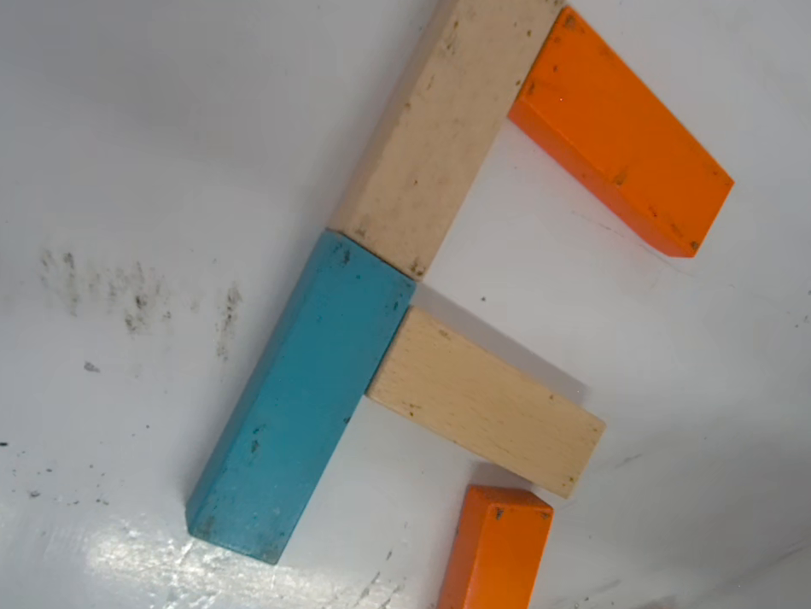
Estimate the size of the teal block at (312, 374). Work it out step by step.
Actual size ≈ 8.9 cm
Opposite edges: (226, 548), (372, 254)
Size in pixels = sqrt((372 - 226)^2 + (548 - 254)^2) = 328 px
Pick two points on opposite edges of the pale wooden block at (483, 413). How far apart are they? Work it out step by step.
Actual size ≈ 2.9 cm
Opposite edges: (465, 448), (509, 365)
Size in pixels = sqrt((509 - 465)^2 + (448 - 365)^2) = 94 px
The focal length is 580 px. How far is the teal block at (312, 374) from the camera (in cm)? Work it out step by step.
Distance from the camera = focal length * actual size / size in pixels = 580 * 8.9 / 328 = 15.7 cm
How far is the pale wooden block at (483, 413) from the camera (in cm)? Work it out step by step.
Distance from the camera = focal length * actual size / size in pixels = 580 * 2.9 / 94 = 17.9 cm
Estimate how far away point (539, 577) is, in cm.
22.7
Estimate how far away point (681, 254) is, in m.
0.201
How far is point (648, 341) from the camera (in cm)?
21.9
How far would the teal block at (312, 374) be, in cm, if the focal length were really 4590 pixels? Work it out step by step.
Distance from the camera = focal length * actual size / size in pixels = 4590 * 8.9 / 328 = 124.5 cm
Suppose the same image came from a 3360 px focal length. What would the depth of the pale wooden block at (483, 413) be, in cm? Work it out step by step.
Distance from the camera = focal length * actual size / size in pixels = 3360 * 2.9 / 94 = 103.7 cm
